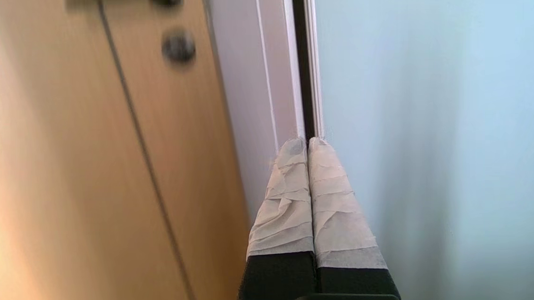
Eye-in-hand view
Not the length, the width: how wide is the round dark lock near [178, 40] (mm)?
58
